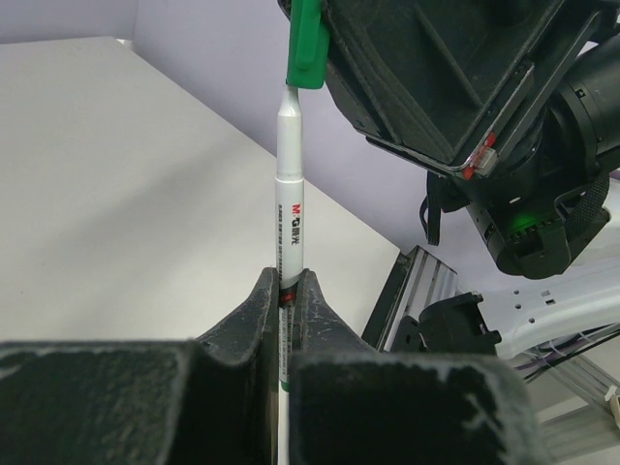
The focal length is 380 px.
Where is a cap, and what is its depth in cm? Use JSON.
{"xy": [307, 44], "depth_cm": 10.4}
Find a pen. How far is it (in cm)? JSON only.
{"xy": [289, 194], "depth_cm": 12.6}
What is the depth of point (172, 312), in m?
0.42
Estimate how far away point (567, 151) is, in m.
0.22
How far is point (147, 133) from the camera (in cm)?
59.6
